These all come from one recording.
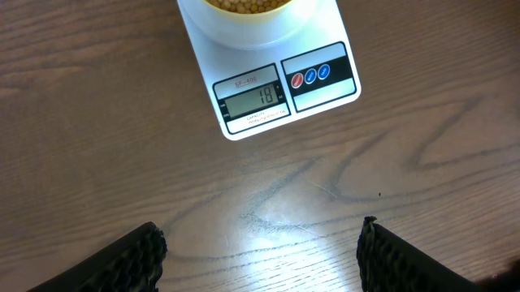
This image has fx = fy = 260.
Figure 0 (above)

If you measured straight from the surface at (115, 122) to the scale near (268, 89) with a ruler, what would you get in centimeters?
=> 17.1
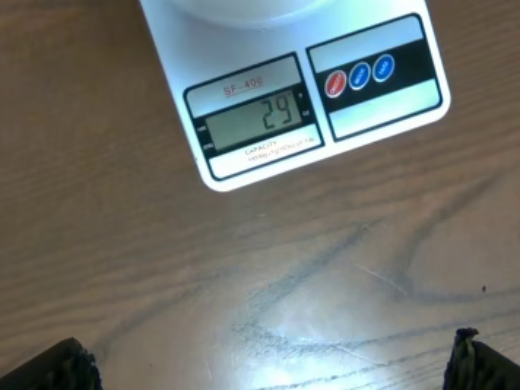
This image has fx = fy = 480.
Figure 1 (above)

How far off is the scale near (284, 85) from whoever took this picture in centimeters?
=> 26.8
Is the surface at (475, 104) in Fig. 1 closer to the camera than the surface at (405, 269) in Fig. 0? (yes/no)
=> no
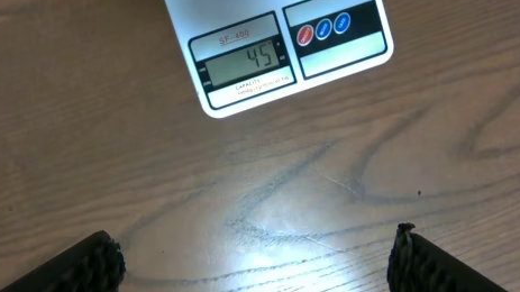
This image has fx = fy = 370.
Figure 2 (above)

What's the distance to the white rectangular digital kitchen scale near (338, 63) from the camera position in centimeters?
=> 27.0
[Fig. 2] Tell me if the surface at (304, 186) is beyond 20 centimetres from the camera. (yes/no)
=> yes
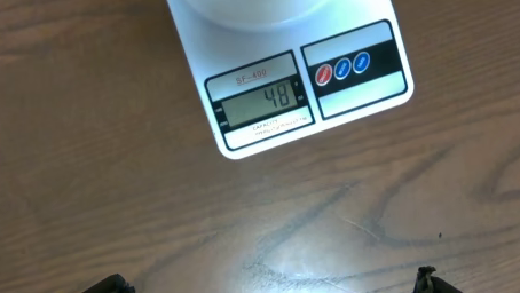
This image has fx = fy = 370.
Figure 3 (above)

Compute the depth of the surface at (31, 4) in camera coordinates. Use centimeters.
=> 29.9
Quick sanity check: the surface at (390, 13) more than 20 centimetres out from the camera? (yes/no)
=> yes
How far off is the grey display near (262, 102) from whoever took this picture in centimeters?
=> 27.2
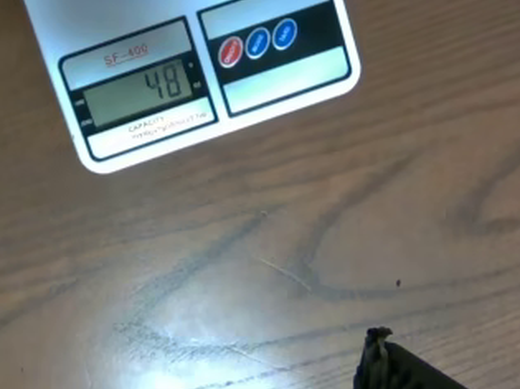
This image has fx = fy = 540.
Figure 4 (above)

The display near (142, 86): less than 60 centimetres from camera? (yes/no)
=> yes
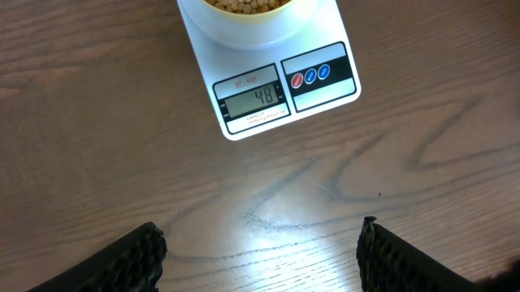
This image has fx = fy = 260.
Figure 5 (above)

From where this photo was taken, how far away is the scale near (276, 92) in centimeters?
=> 26.9
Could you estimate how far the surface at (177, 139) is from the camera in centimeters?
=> 28.9
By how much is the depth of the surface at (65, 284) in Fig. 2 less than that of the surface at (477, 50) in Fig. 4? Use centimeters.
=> 23.9
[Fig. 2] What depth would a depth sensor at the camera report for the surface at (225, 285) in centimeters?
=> 30.0
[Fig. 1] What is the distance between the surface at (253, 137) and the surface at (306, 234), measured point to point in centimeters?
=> 6.7
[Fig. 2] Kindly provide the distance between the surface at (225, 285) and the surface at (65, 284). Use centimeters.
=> 24.0
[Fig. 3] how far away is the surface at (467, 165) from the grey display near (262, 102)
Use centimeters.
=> 16.6
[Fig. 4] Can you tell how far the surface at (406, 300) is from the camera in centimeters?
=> 31.3
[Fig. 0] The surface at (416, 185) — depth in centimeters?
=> 29.3
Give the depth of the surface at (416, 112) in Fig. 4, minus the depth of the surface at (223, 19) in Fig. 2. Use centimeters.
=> 4.9
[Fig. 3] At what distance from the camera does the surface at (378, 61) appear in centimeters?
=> 26.9
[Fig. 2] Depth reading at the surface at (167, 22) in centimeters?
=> 28.1
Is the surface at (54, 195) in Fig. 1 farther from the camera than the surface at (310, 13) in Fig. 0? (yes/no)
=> yes
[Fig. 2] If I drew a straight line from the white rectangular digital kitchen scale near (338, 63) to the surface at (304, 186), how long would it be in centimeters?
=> 10.0
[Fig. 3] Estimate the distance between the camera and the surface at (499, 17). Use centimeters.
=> 28.5
